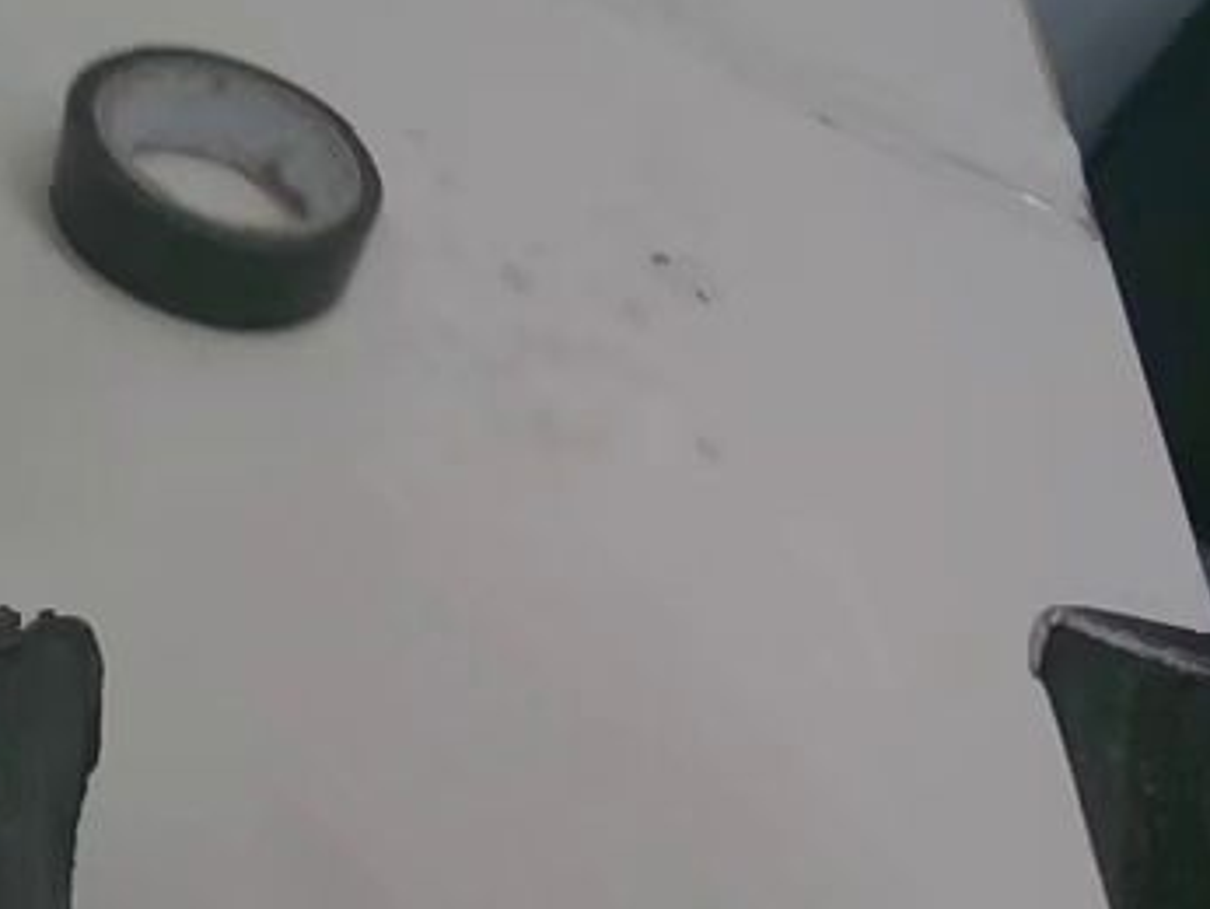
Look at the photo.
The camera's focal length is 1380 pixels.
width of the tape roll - 2.0 inches.
